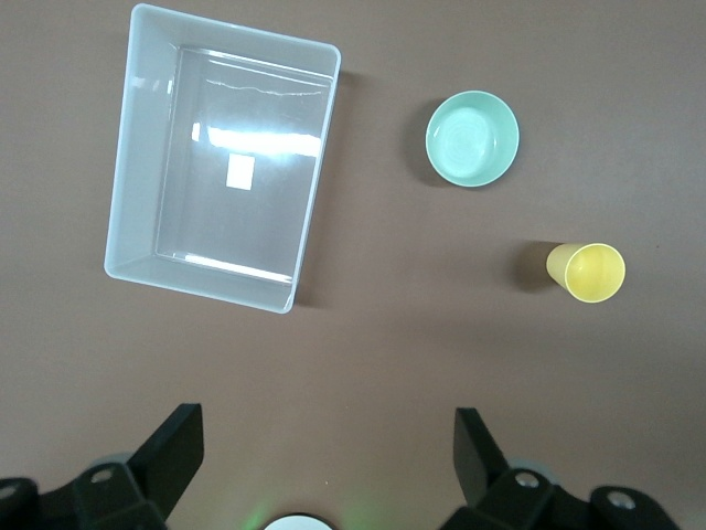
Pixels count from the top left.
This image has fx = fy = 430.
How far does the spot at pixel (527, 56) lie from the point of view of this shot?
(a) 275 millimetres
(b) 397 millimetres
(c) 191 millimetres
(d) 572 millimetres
(d) 572 millimetres
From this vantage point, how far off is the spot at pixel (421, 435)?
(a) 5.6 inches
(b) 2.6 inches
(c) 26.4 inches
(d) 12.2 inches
(c) 26.4 inches
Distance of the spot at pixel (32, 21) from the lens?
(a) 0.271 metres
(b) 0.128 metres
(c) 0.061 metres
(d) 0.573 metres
(d) 0.573 metres
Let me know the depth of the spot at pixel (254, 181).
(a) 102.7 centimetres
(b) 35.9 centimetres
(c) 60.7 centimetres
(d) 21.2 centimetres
(c) 60.7 centimetres
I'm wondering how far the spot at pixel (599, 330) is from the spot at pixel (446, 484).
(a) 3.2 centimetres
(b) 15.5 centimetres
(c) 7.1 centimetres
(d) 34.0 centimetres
(d) 34.0 centimetres
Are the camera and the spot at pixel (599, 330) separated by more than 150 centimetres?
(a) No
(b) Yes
(a) No
